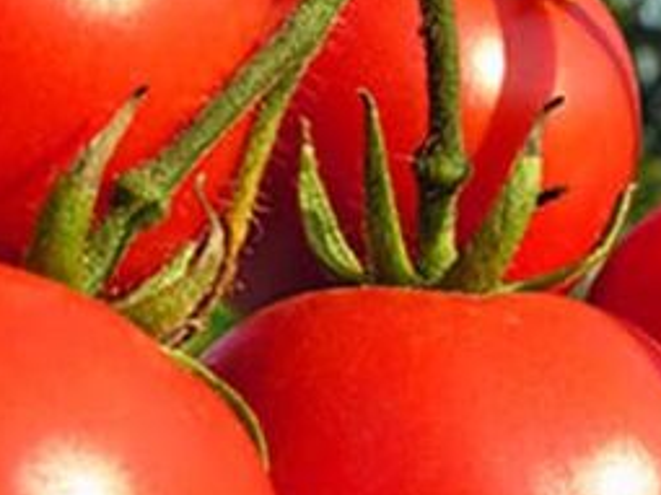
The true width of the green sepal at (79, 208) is 0.006 m.
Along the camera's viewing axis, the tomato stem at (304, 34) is 0.487 m out.
